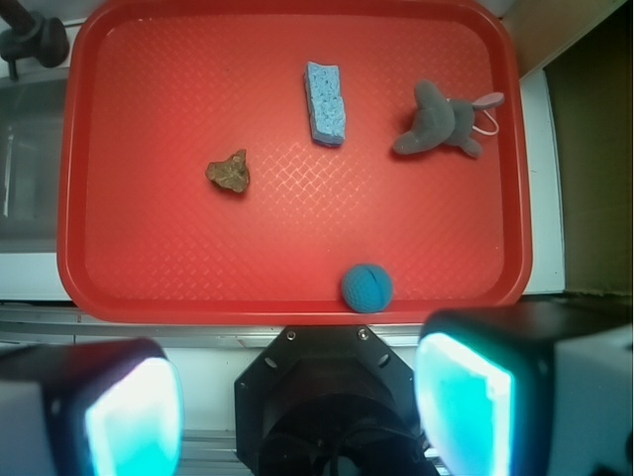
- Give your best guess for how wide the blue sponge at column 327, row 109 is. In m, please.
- 0.030 metres
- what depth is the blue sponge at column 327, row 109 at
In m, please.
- 0.271 metres
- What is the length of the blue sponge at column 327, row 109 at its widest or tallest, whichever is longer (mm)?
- 70 millimetres
